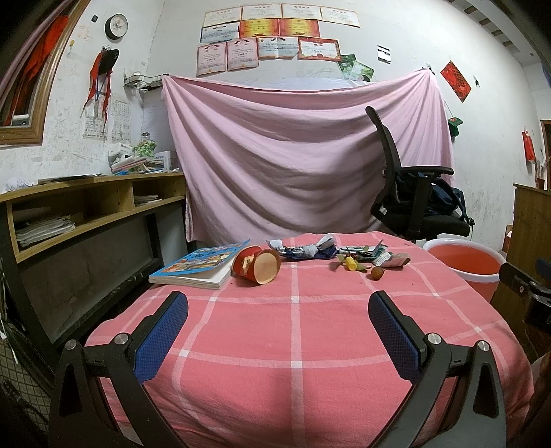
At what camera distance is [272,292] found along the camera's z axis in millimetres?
269

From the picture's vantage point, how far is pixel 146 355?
62 mm

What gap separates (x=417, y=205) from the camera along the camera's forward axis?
26.36 inches

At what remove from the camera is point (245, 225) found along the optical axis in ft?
3.774

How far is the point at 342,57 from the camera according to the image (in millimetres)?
960

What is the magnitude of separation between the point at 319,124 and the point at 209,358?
1174mm

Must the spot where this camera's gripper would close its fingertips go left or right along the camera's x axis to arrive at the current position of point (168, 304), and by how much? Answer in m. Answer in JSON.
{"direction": "left", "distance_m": 0.053}

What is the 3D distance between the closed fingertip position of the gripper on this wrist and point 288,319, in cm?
10.8

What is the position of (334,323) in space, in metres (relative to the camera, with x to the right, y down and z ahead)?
(0.062, 0.096, 0.205)

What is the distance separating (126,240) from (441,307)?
1.352 m

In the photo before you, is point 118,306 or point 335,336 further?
point 118,306

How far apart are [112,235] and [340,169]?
1.304m

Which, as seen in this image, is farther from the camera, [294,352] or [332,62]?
[332,62]

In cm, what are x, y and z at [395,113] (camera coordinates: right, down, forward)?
(76.1, -75.9, 102.8)

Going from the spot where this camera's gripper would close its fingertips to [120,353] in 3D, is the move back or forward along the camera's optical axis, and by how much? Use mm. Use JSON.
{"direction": "back", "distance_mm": 77}

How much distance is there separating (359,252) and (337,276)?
0.323 feet

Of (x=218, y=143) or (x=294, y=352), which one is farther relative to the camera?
(x=218, y=143)

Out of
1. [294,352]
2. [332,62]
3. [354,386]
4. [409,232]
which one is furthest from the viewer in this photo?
[332,62]

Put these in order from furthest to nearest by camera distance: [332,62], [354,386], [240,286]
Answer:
[332,62]
[240,286]
[354,386]

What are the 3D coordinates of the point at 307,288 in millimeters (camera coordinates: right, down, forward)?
(41, 74, 272)

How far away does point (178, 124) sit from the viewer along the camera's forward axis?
987 millimetres

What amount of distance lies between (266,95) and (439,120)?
3.904 feet

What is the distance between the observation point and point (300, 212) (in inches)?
45.55

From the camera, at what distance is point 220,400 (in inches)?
4.75

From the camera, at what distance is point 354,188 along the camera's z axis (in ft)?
3.730

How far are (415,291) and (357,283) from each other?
0.090 m

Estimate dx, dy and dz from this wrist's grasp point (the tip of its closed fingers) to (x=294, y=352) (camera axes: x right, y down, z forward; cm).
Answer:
(1.7, 7.3, 4.0)
